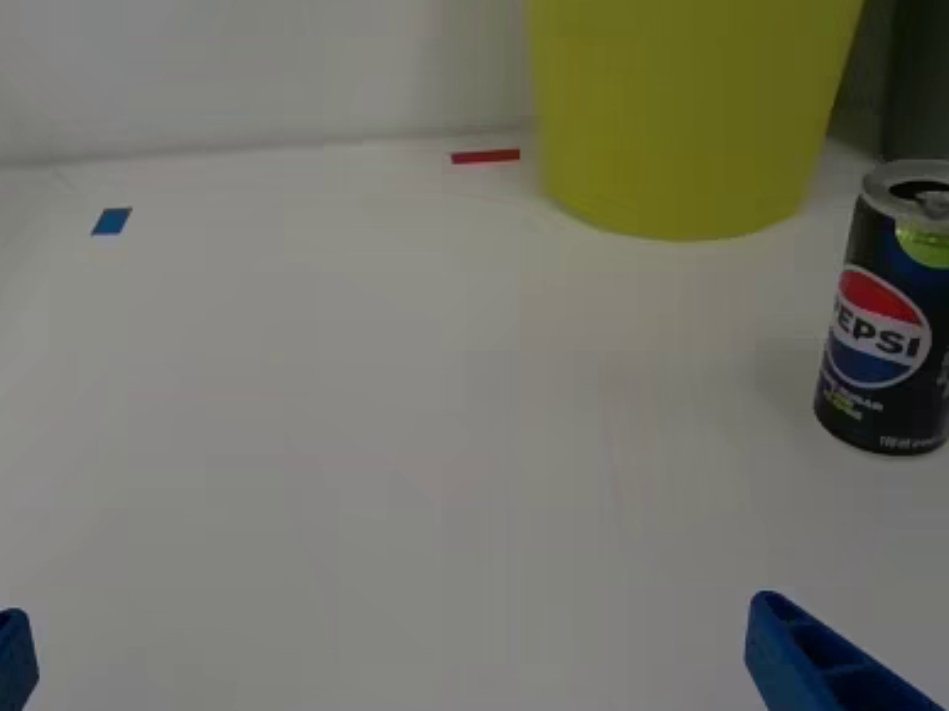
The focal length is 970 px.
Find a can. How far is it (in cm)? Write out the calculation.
Pixel: (903, 339)
Endpoints: (881, 454), (942, 159)
Size in pixels = √((942 - 881)² + (454 - 159)²) = 301 px
True size ≈ 11.4 cm
Distance = focal length · true size / size in pixels = 970 · 11.4 / 301 = 36.7 cm
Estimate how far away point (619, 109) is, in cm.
50.4
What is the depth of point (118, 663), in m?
0.322
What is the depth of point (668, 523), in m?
0.356
